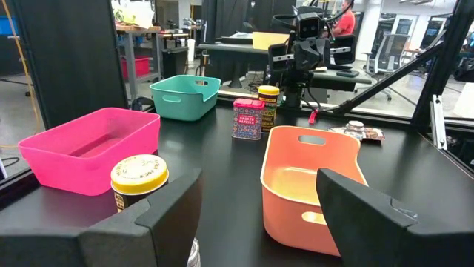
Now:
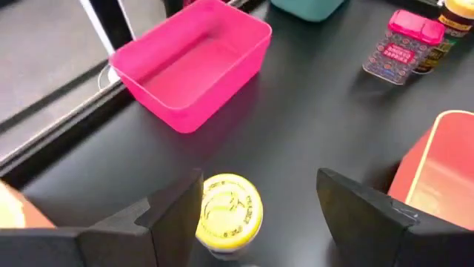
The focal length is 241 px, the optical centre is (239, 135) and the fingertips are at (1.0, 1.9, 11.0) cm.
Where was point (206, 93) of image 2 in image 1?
[114, 149]
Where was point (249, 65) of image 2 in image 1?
[149, 138]
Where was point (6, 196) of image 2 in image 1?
out of view
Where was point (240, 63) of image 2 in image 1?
[140, 132]
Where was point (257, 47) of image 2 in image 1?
[150, 124]
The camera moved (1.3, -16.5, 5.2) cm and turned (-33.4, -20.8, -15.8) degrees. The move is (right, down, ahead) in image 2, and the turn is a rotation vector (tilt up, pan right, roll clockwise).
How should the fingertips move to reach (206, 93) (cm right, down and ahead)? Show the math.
Same point in image 1: (114, 149)
Lens distortion: small
Without the rotation = (114, 149) rotated by (33.4, 20.8, 15.8) degrees = (221, -24)
Shift in y = -24 - 93 = -117 px
Pixels from centre = -24 - 135 = -159 px
Depth = (focal length * move down - pixels from centre * move ahead) / shift = (241 * (-16.5) - (-159) * 5.2) / (-117) = (-3976.5 - (-826.8)) / (-117) = -3149.7 / (-117) = 26.9 cm
Right of the camera = (x - centre x) * depth / focal length = (206 - 239) * 26.9 / 241 = -3.7 cm
Down from the camera = (y - centre y) * depth / focal length = (93 - 135) * 26.9 / 241 = -4.7 cm
Offset = (right, down, depth) - fingertips = (-3.7, -4.7, 26.9) - (1.0, 1.9, 11.0) = (-4.7, -6.6, 15.9) cm
Would the fingertips close on that exact spot? no
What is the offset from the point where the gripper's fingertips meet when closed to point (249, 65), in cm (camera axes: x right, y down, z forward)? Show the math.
Same point in image 1: (149, 138)
Lens distortion: small
Without the rotation = (149, 138) rotated by (33.4, 20.8, 15.8) degrees = (258, -31)
Shift in y = -31 - 65 = -96 px
Pixels from centre = -31 - 135 = -166 px
Depth = (focal length * move down - pixels from centre * move ahead) / shift = (241 * (-16.5) - (-166) * 5.2) / (-96) = (-3976.5 - (-863.2)) / (-96) = -3113.3 / (-96) = 32.4 cm
Right of the camera ~ 1.5 cm
Down from the camera ~ -9.5 cm
Offset = (right, down, depth) - fingertips = (1.5, -9.5, 32.4) - (1.0, 1.9, 11.0) = (0.5, -11.4, 21.4) cm
Would the fingertips close on that exact spot? no
